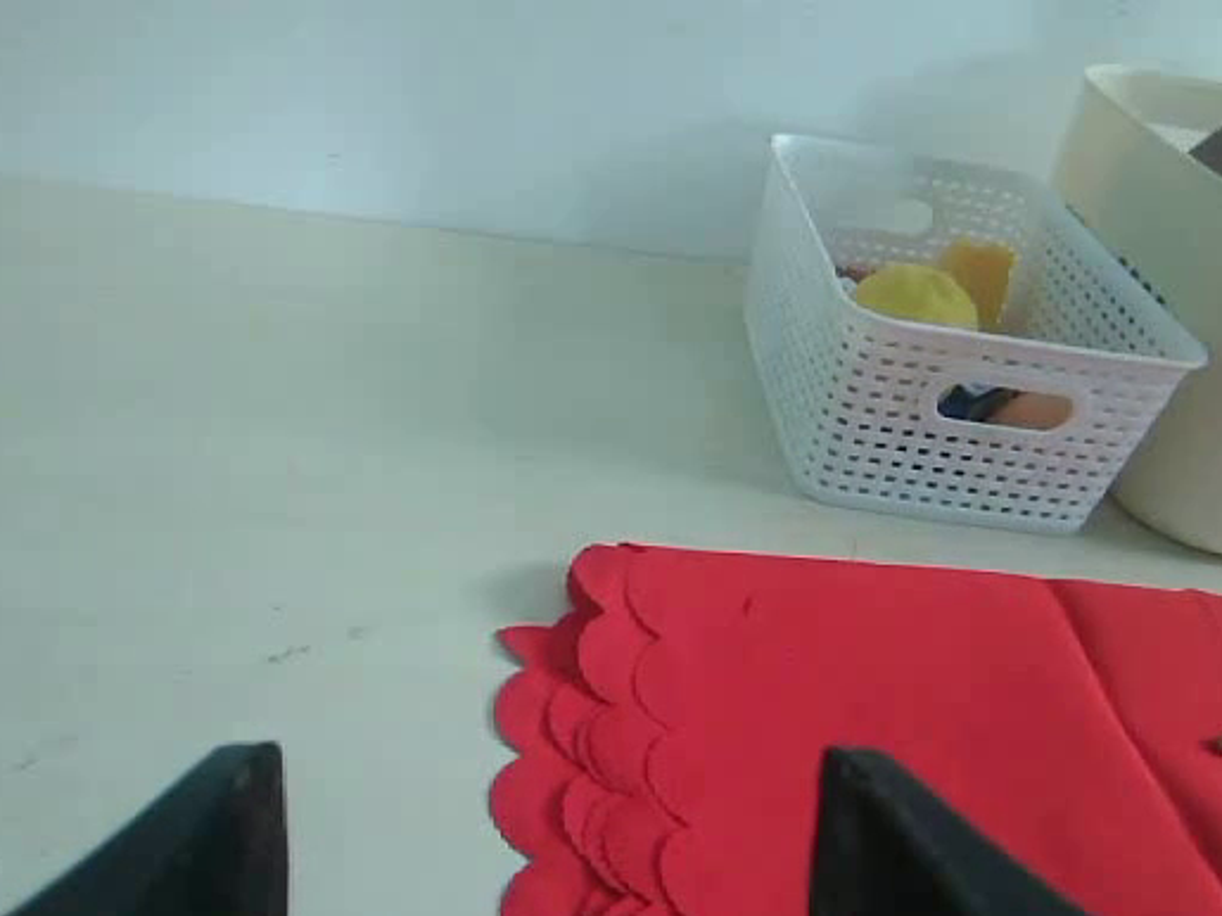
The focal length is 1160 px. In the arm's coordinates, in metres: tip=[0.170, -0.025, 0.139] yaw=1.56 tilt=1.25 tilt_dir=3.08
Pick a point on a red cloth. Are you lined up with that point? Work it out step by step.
Red cloth: pixel (672, 713)
Spot straight below the gripper: below the picture
Offset right in the picture ~ 0.065 m
Offset up in the picture ~ 0.175 m
Picture right, in the arm's axes = (cos(yaw), sin(yaw)) = (cos(1.56), sin(1.56)) = (0.011, 1.000)
Picture up, in the arm's axes = (-sin(yaw), cos(yaw)) = (-1.000, 0.011)
Move = offset right * picture right + offset up * picture up = 0.065 * (0.011, 1.000) + 0.175 * (-1.000, 0.011) = (-0.174, 0.067) m
Goal = tip + move = (0.170, -0.025) + (-0.174, 0.067) = (-0.004, 0.042) m
Length of the move = sqrt((-0.174)**2 + 0.067**2) = 0.186 m
Lined up (within 0.02 m)? 0.186 >= 0.02, so no
